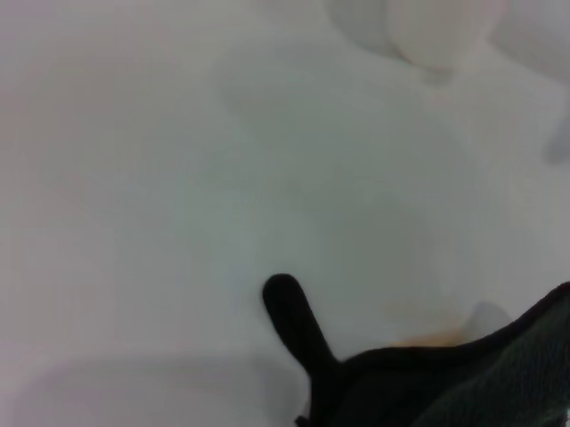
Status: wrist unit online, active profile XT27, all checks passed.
depth of the spot at (x=294, y=325) Answer: 0.221 m
Is the faint orange stain at (x=429, y=339) at less than 0.4 m from the camera? Answer: yes
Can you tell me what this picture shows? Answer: It is a blurry view of a pale, mostly empty surface, with a dark object poking in at the bottom right and a whitish object at the top.
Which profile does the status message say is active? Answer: The active profile is XT27.
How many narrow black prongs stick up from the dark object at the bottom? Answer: There is one narrow black prong sticking up.
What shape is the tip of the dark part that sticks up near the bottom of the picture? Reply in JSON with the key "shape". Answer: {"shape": "rounded"}
